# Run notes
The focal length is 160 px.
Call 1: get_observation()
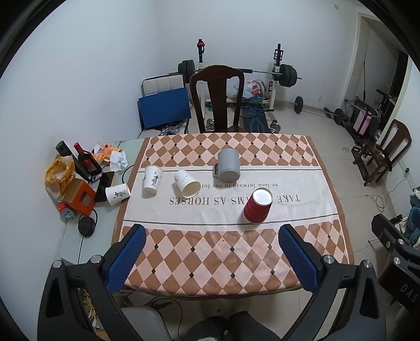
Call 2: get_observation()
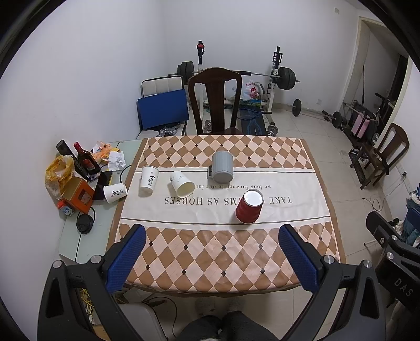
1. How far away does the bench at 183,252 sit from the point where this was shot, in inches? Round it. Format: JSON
{"value_in": 18}
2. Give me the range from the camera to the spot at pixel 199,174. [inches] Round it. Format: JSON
{"value_in": 26}
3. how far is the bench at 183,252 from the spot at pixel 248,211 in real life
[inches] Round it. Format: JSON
{"value_in": 9}
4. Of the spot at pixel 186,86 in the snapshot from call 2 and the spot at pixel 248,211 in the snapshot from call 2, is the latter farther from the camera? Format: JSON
{"value": false}
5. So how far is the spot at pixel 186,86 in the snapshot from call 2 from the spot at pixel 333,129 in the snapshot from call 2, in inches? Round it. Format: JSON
{"value_in": 100}
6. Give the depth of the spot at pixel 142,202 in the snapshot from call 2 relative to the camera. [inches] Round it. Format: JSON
{"value_in": 23}
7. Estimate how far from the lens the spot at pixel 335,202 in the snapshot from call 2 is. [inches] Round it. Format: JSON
{"value_in": 51}
